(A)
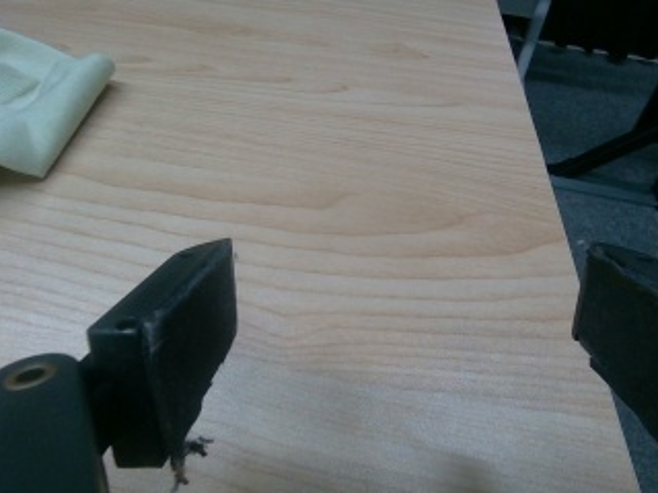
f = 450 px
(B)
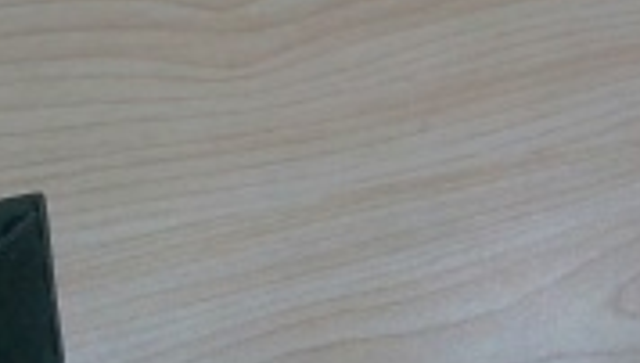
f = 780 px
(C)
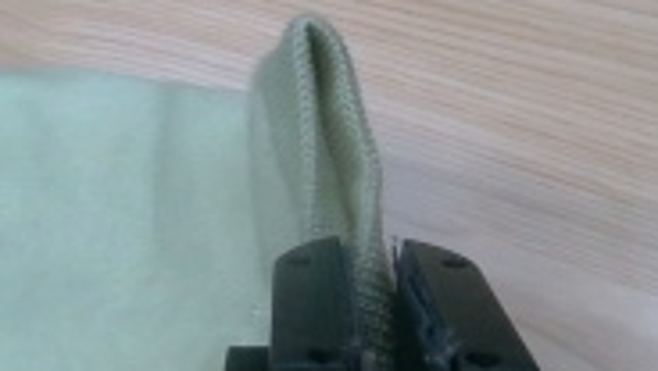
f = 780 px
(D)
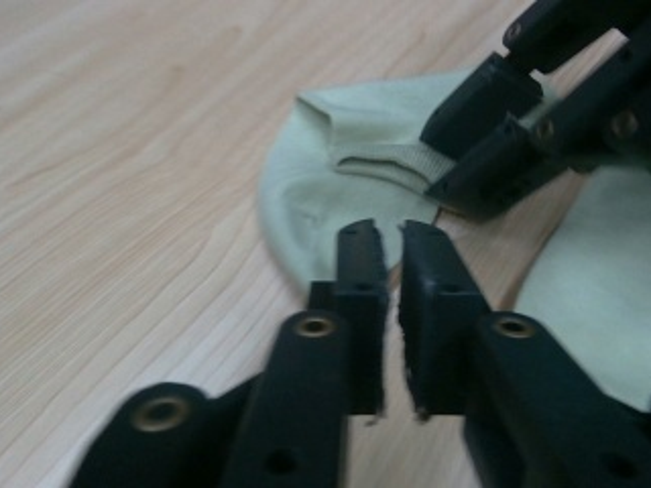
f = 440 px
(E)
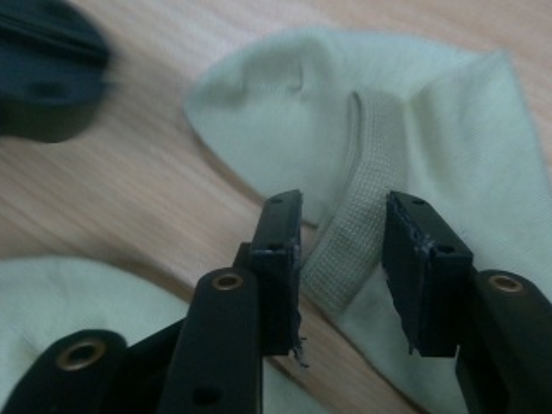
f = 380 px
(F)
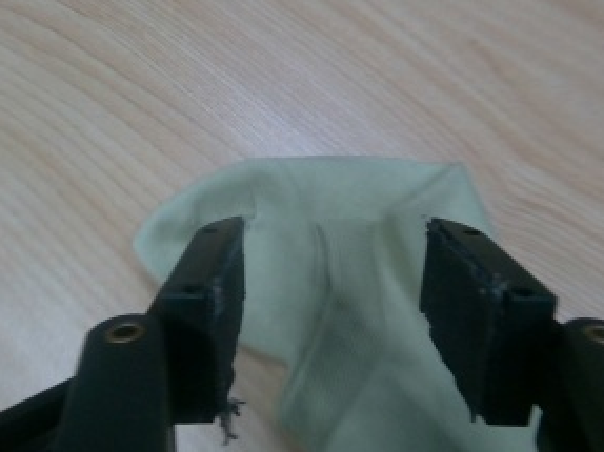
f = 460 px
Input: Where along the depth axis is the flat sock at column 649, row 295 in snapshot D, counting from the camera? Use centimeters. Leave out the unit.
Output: 14.1
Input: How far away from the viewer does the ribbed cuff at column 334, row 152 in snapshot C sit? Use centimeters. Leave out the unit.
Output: 12.9
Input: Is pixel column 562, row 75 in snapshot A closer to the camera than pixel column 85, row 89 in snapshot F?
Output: no
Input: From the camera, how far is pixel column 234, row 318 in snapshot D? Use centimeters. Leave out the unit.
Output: 15.6
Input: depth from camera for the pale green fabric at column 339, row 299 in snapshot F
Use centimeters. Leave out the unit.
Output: 13.9
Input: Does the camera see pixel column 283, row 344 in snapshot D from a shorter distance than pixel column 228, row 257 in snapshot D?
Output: yes
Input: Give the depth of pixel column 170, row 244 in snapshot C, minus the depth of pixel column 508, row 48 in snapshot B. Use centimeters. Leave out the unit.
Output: -4.4
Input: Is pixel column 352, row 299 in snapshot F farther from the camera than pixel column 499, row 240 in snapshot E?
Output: yes
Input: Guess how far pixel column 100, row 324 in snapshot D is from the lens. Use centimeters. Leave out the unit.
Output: 16.1
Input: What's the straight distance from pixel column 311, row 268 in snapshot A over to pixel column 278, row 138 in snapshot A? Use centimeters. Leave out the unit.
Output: 8.6
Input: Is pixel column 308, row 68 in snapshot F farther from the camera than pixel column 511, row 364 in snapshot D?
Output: yes
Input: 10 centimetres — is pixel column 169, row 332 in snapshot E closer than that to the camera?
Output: yes
